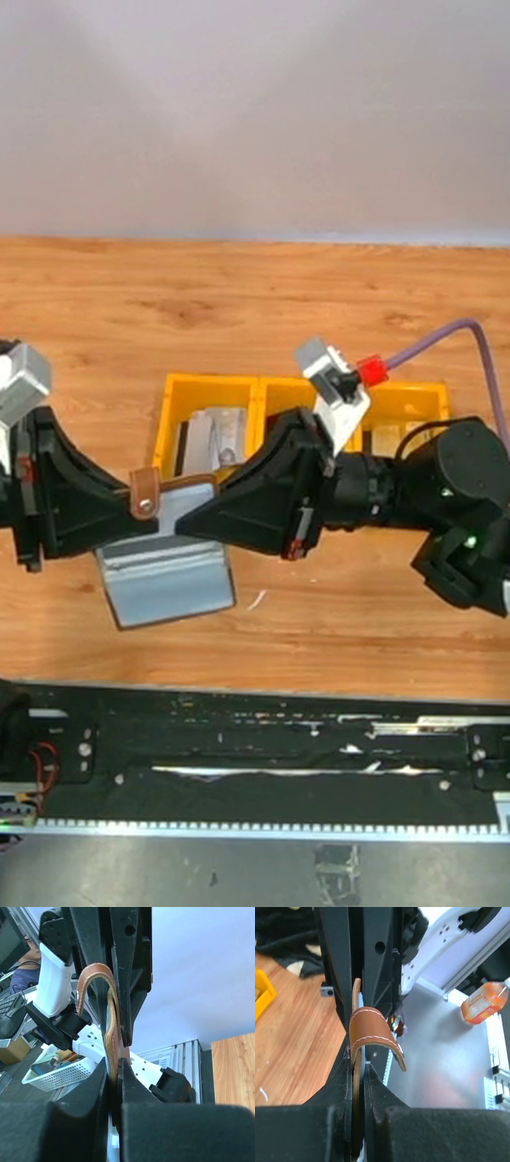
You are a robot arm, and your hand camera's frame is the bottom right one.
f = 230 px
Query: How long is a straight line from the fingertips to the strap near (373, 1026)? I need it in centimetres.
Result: 4.9 centimetres
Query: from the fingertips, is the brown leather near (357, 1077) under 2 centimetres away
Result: No
